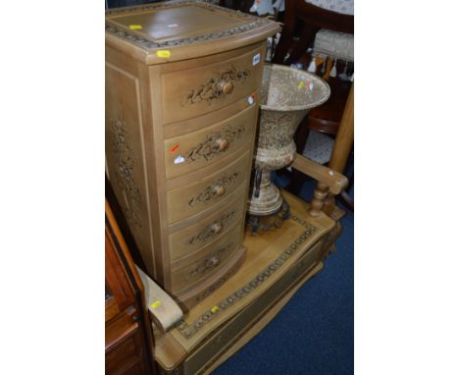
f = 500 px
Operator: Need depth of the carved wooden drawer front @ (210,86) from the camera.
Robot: Approx. 1.38 m.
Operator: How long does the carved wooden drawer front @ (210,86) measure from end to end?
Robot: Approx. 0.29 m.
